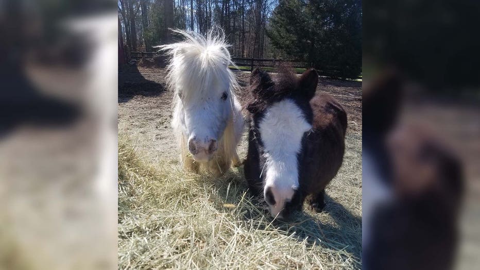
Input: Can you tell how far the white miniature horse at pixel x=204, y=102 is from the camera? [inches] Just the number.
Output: 45.9
